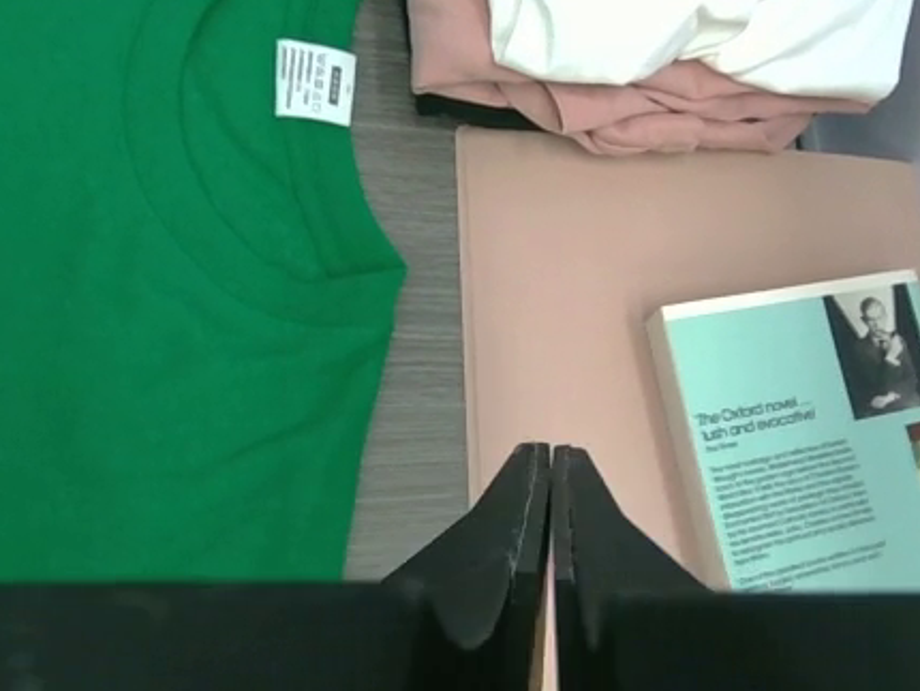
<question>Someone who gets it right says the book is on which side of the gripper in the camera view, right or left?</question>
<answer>right</answer>
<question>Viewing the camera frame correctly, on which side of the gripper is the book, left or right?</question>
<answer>right</answer>
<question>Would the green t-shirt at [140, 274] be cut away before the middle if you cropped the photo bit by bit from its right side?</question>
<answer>no</answer>
